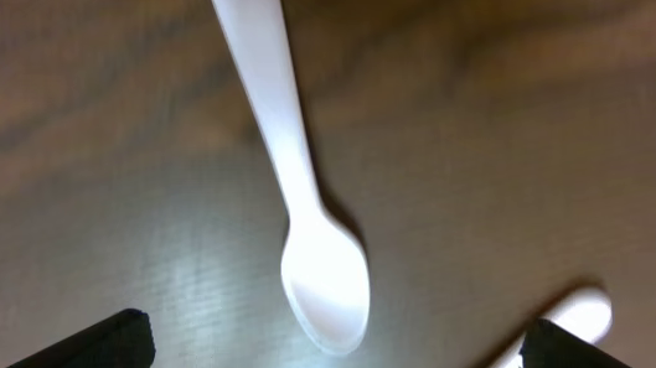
Does the TCP fall short of the white plastic spoon at pixel [325, 264] after 30 mm along its heading? Answer in JSON.

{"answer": true}

